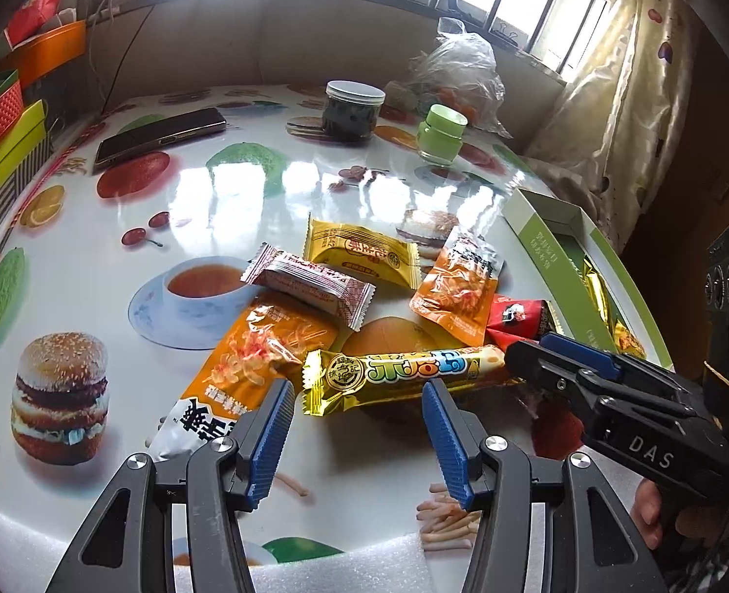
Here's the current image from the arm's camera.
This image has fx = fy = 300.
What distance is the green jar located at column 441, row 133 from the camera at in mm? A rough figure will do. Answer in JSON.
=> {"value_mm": 307}
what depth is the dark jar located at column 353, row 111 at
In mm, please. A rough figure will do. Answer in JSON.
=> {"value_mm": 297}
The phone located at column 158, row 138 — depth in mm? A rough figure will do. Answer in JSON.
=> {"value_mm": 237}
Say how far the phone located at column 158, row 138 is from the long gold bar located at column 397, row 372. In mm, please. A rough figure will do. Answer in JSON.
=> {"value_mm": 334}
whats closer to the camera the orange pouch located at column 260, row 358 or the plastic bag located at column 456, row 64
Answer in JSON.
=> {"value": "orange pouch"}
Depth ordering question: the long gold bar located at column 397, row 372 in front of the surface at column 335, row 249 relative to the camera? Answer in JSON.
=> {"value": true}
